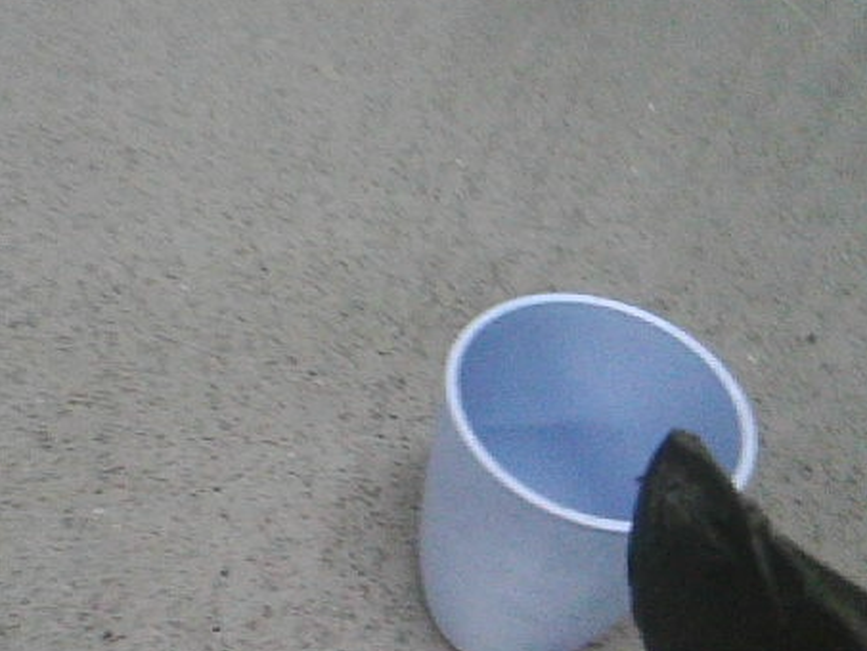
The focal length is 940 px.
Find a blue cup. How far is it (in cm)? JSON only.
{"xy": [565, 385], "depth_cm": 28.5}
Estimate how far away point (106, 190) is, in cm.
44.9
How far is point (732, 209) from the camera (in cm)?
48.5
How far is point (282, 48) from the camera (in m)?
0.559
